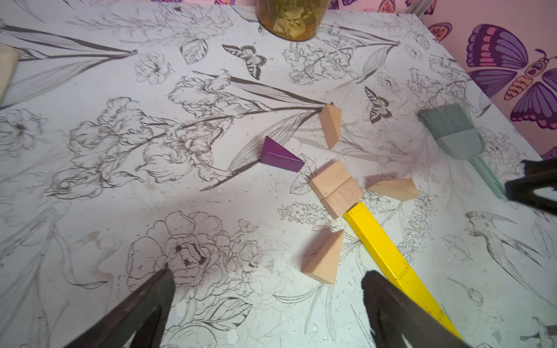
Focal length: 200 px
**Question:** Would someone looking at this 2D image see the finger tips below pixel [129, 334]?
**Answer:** no

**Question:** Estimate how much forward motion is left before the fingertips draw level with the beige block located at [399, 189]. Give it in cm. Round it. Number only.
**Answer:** 18

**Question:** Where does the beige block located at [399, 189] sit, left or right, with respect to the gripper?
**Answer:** right

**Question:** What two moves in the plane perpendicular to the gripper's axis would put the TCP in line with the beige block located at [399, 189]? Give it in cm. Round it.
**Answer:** right by 19; down by 6

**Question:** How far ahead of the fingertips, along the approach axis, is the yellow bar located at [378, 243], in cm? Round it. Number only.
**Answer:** 12

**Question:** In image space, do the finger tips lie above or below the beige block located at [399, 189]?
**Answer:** below

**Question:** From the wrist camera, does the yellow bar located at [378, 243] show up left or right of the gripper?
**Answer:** right

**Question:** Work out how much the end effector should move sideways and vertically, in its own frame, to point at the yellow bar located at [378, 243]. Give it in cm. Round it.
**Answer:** right by 14; down by 11

